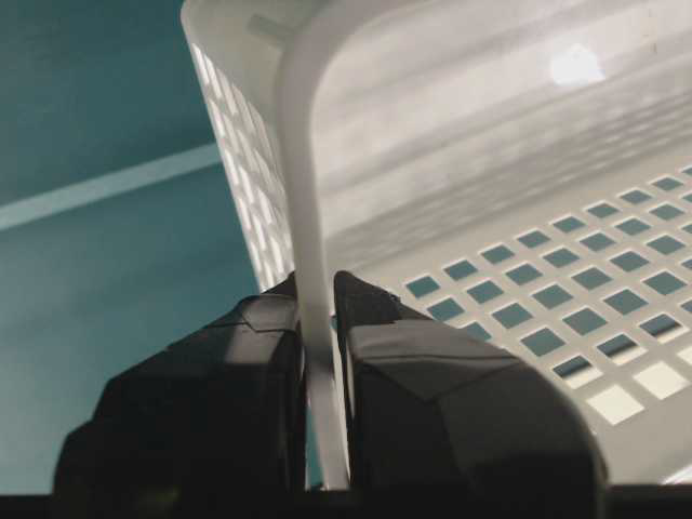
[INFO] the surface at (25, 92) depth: 36.3 centimetres
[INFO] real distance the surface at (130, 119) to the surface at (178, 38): 5.3 centimetres
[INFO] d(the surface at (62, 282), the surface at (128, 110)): 11.2 centimetres
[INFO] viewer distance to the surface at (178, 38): 38.2 centimetres
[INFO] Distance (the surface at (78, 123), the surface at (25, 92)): 3.1 centimetres
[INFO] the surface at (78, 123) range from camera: 38.0 centimetres
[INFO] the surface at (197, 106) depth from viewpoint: 40.1 centimetres
